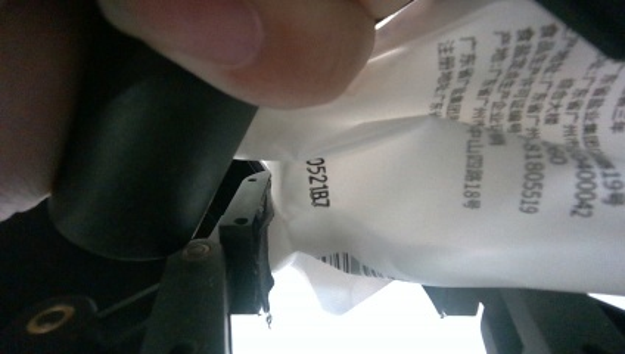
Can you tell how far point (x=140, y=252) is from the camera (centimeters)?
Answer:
7.6cm
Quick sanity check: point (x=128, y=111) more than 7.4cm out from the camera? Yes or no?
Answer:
No
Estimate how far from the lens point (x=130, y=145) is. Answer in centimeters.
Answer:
6.0cm
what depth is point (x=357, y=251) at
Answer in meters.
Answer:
0.073m
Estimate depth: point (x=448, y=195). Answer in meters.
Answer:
0.058m
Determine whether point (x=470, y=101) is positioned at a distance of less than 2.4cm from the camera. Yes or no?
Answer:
No
